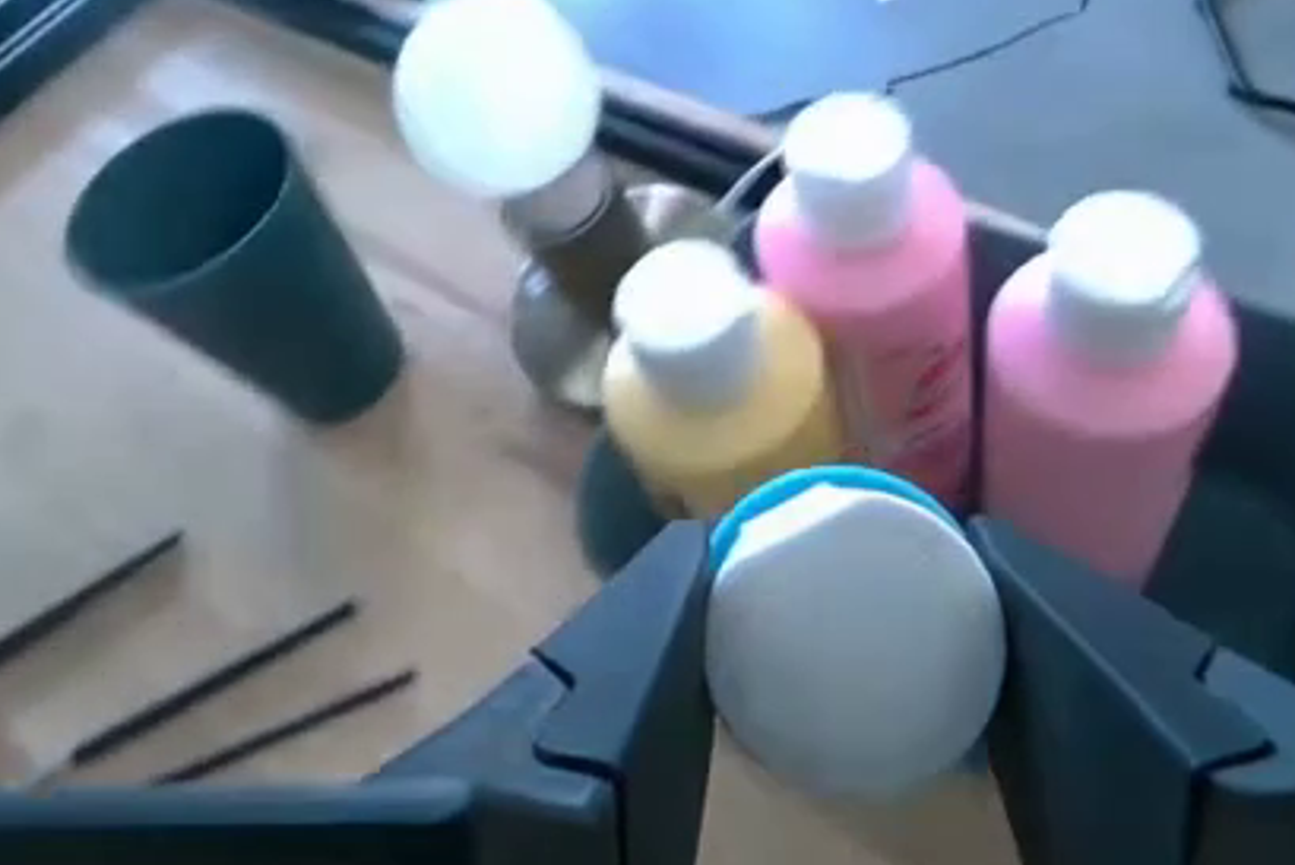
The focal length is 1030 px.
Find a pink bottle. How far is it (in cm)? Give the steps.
Position in the image: (1109, 321)
Endpoints: (986, 331), (1211, 416)
Size in pixels = sqrt((1211 - 986)^2 + (416 - 331)^2) = 241 px
Real size: about 4.7 cm
Distance = focal length * real size / size in pixels = 1030 * 4.7 / 241 = 20.1 cm
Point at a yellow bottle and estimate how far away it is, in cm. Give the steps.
Position in the image: (717, 397)
Endpoints: (609, 417), (810, 325)
Size in pixels = sqrt((810 - 609)^2 + (417 - 325)^2) = 221 px
Real size: about 4.8 cm
Distance = focal length * real size / size in pixels = 1030 * 4.8 / 221 = 22.4 cm
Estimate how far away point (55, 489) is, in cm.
41.8
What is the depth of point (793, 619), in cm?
8.9
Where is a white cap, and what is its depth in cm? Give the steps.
Position in the image: (850, 156)
Endpoints: (842, 96), (858, 244)
Size in pixels = sqrt((858 - 842)^2 + (244 - 96)^2) = 149 px
Real size: about 3.2 cm
Distance = focal length * real size / size in pixels = 1030 * 3.2 / 149 = 22.1 cm
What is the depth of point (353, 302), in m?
0.380
